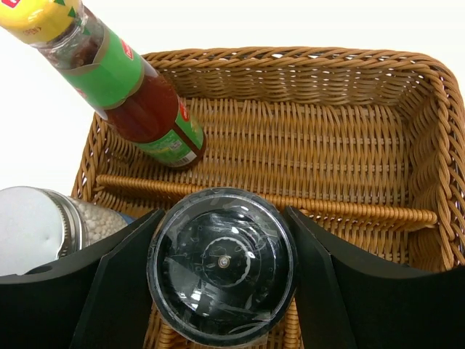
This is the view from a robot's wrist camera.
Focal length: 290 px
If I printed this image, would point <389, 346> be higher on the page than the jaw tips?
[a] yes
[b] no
[b] no
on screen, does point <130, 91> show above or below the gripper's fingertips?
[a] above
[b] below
[a] above
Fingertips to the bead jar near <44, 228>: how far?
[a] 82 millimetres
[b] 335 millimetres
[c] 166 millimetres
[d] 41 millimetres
[a] 82 millimetres
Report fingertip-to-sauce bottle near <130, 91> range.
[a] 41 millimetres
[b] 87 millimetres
[b] 87 millimetres
